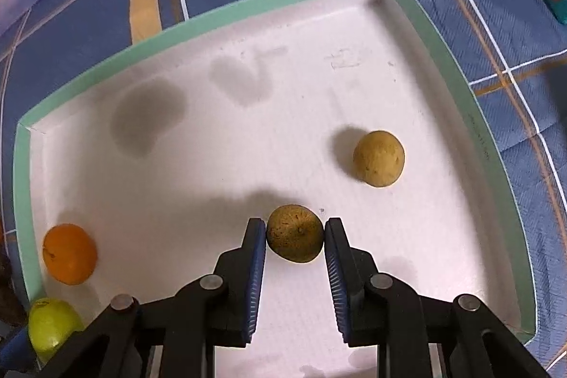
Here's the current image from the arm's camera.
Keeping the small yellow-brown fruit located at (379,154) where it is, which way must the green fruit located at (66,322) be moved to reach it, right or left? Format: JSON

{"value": "right"}

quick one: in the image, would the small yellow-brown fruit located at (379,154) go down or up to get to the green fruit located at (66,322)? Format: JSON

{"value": "down"}

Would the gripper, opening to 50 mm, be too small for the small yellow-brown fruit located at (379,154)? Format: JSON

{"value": false}

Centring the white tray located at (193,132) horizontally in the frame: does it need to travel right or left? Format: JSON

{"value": "right"}

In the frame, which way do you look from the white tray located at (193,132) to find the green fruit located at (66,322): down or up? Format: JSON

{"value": "down"}

